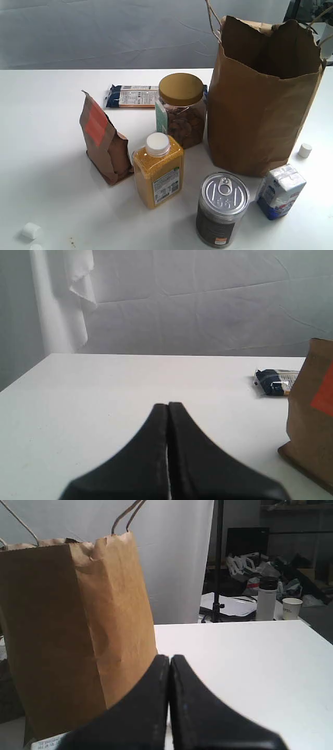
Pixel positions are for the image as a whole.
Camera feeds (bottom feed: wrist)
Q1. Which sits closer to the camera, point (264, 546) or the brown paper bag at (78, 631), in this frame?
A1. brown paper bag at (78, 631)

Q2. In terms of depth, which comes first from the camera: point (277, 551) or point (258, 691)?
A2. point (258, 691)

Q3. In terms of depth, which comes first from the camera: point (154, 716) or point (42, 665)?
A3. point (154, 716)

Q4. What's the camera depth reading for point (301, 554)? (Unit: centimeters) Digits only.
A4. 358

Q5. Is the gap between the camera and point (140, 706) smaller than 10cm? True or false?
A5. True.

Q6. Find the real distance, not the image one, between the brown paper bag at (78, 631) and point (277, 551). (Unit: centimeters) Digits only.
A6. 390

